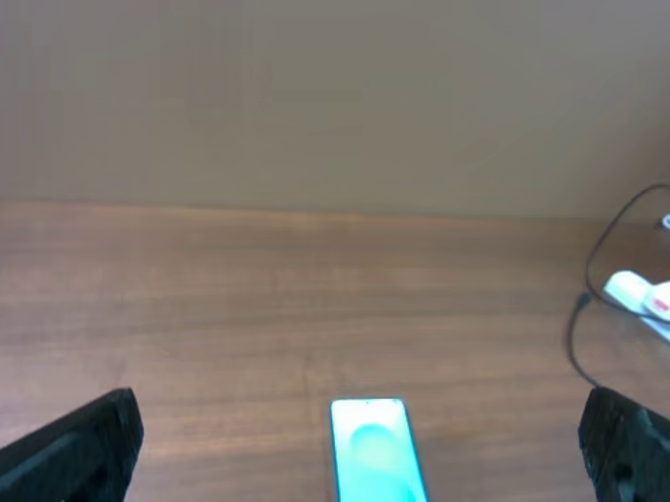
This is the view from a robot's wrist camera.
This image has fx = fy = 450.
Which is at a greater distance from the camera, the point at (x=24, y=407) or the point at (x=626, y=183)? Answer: The point at (x=626, y=183).
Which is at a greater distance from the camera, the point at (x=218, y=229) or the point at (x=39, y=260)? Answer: The point at (x=218, y=229).
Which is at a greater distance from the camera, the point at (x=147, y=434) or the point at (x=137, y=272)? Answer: The point at (x=137, y=272).
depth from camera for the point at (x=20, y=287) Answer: About 48.9cm.
